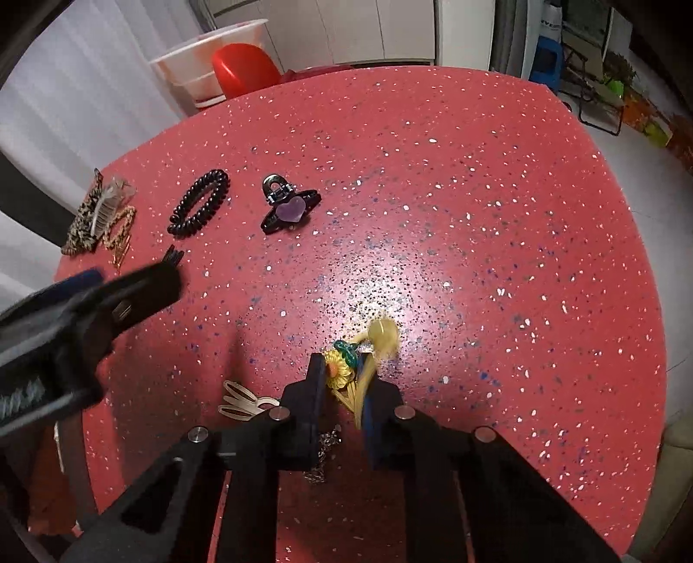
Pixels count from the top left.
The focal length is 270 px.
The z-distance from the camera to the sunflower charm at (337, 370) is 124 millimeters.
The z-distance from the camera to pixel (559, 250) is 127 millimeters.
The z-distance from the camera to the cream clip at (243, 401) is 136 millimeters.
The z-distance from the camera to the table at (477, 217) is 144 millimeters.
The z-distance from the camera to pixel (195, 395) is 143 millimeters.
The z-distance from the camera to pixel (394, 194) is 159 millimeters.
